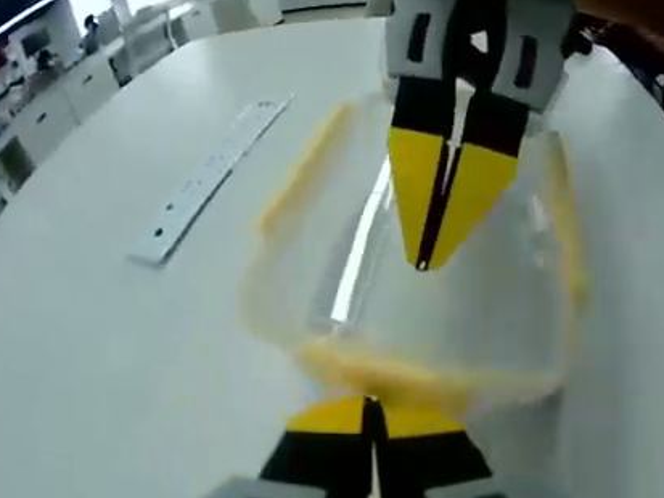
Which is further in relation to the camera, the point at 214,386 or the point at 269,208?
the point at 269,208

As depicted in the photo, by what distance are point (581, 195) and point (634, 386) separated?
0.572 feet

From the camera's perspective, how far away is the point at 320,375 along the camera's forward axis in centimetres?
19.0

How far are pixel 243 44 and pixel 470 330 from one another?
31.49 inches

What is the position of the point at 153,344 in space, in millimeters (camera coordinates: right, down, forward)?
(-135, 71, 221)

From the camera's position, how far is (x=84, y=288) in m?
0.270

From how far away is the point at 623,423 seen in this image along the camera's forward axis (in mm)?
124

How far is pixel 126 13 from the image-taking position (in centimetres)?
360.7

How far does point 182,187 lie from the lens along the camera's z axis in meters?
0.335

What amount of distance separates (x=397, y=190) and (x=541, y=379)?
0.143 metres

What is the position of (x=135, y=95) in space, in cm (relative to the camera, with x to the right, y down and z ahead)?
(-46.8, -34.7, 63.3)

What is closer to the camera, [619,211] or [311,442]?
[311,442]

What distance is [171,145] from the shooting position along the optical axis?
0.408 m

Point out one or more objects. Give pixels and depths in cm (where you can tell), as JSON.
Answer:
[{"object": "white round bench", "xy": [90, 386]}, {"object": "white power strip", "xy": [211, 177], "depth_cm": 33.4}]

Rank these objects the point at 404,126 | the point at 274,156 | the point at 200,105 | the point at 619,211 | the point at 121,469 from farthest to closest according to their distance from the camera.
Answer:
the point at 200,105 → the point at 274,156 → the point at 619,211 → the point at 121,469 → the point at 404,126

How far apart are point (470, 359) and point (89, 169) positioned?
22.78 inches

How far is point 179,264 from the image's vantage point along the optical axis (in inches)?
10.45

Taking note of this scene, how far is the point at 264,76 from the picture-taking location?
50.2 centimetres
